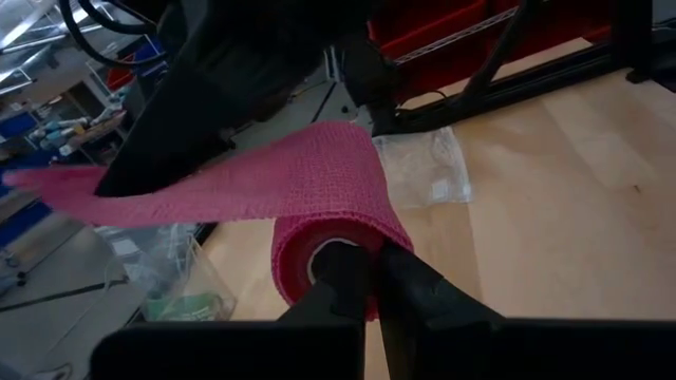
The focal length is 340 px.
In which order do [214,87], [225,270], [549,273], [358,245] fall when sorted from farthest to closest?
[225,270], [549,273], [214,87], [358,245]

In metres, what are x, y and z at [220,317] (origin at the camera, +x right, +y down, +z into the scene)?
(-0.149, 0.154, 0.422)

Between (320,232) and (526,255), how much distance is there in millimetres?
284

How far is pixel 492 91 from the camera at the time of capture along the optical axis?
22.40 inches

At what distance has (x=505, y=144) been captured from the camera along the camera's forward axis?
467mm

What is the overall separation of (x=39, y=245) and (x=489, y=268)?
5.335 metres

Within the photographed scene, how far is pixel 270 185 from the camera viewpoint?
4.60 inches

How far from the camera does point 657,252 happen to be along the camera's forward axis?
263 mm

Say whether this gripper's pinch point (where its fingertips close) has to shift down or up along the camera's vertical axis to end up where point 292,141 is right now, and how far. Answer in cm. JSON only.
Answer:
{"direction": "up", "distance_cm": 4.0}

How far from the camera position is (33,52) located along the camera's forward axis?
4470mm

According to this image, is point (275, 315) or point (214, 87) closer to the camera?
point (214, 87)

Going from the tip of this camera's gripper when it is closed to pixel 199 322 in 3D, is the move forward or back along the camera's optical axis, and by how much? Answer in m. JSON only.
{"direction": "back", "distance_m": 0.074}

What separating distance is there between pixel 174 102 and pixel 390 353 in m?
0.107

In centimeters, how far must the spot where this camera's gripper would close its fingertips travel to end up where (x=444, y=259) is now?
26.8

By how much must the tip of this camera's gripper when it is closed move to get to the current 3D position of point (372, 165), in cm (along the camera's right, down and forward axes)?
(0.2, -2.9, 1.8)

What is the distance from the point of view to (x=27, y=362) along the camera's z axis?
86.56 inches

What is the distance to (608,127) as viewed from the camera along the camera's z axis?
0.401 m

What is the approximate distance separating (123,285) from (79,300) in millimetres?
464

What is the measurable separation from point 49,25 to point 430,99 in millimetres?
6013

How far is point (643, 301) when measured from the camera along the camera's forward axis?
242 mm

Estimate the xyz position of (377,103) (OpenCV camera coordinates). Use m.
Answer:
(0.064, -0.153, 0.587)

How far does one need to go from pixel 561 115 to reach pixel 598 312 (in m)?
0.309

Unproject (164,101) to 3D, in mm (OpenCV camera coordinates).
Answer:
(-62, -32, 120)

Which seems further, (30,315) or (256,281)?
(30,315)

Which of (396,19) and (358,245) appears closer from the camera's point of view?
(358,245)

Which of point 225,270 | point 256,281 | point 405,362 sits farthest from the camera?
point 225,270

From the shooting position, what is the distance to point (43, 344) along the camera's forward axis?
2302mm
